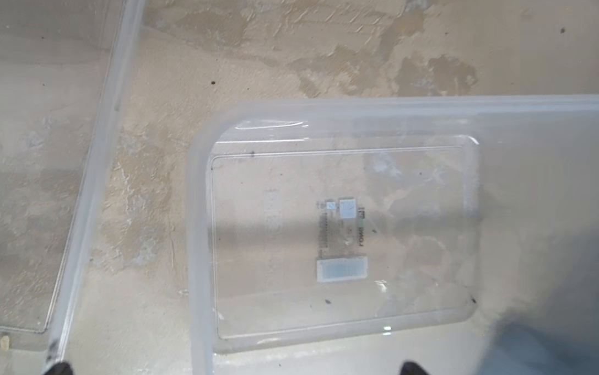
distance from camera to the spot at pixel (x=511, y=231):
284 millimetres
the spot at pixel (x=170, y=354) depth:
216 millimetres
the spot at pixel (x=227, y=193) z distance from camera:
220 millimetres
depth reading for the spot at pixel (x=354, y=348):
256 millimetres
